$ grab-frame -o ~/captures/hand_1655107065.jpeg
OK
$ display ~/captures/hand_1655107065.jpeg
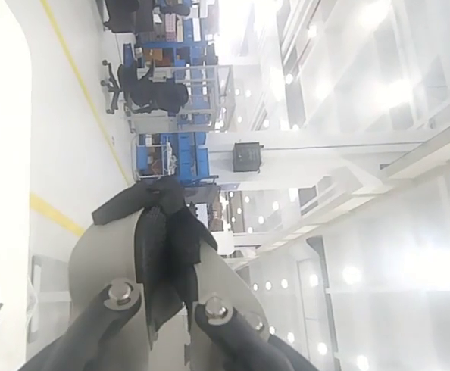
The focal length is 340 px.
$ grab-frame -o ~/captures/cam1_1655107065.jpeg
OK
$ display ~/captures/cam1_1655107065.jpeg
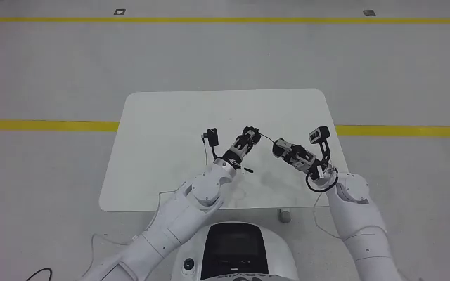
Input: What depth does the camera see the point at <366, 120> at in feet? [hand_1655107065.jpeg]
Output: ~19.4ft
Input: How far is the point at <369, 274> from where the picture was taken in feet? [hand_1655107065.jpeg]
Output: ~18.5ft
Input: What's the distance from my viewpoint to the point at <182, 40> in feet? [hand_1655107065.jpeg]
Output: ~18.7ft
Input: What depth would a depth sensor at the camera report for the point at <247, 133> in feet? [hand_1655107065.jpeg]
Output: ~20.9ft
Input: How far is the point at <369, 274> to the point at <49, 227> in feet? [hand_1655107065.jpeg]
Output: ~16.6ft
